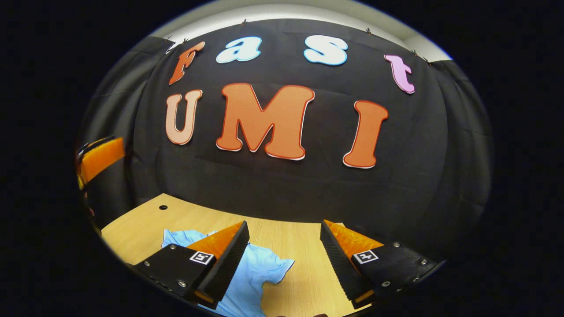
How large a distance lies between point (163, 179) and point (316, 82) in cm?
98.2

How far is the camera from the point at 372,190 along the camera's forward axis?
0.552 metres

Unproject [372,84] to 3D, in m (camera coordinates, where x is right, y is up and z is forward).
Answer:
(0.404, 0.397, 0.442)

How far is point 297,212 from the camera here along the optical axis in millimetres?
621

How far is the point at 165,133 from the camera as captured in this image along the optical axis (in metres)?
0.534

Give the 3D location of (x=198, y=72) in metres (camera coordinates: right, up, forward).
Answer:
(-0.424, 0.508, 0.464)

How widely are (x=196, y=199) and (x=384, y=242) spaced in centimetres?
105.4

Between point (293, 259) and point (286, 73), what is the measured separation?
0.796 m

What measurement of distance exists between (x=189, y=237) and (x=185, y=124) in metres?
0.554

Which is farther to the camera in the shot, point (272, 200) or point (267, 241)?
point (272, 200)

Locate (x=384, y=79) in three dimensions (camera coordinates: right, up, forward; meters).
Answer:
(0.488, 0.449, 0.427)

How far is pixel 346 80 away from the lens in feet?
1.484

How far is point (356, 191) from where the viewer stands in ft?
1.838

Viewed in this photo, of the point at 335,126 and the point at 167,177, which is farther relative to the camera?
the point at 167,177

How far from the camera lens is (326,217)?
623 millimetres

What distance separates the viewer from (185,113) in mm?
513

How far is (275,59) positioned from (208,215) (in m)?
0.880

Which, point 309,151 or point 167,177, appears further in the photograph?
point 167,177

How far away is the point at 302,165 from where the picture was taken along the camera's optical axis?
1.770 ft

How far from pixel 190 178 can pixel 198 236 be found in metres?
0.344

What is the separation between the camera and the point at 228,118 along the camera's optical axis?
1.671 ft
